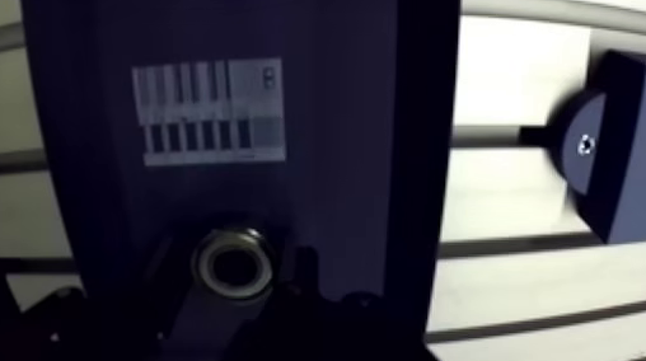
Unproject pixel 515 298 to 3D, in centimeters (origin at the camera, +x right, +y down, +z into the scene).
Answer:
(9.0, 5.4, 21.1)

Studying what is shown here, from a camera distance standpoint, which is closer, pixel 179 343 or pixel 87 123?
pixel 87 123

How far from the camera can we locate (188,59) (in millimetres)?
150

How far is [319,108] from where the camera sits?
0.526 ft

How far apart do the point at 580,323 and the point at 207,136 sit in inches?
8.15

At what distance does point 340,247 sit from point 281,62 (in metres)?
0.073

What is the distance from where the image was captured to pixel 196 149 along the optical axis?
0.536 feet

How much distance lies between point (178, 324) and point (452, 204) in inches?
4.91

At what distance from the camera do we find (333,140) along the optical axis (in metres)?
0.166

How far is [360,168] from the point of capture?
0.561ft

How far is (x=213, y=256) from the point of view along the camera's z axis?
171 mm

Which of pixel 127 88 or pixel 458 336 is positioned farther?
pixel 458 336

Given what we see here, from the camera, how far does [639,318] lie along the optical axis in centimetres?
22.8

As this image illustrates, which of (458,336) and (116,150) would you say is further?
(458,336)

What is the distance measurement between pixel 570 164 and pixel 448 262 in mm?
66

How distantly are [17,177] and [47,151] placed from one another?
0.055 m

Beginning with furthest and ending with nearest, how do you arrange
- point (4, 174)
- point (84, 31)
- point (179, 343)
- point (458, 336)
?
1. point (458, 336)
2. point (179, 343)
3. point (4, 174)
4. point (84, 31)

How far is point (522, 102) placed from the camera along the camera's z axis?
0.170 meters

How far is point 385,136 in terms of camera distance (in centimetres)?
16.6

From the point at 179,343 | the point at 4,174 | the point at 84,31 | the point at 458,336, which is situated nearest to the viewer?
the point at 84,31

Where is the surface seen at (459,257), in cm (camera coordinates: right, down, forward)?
(5.8, 3.2, 20.0)

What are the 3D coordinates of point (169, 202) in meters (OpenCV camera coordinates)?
(-0.056, 0.008, 0.171)

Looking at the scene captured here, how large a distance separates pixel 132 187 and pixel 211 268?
0.042 m
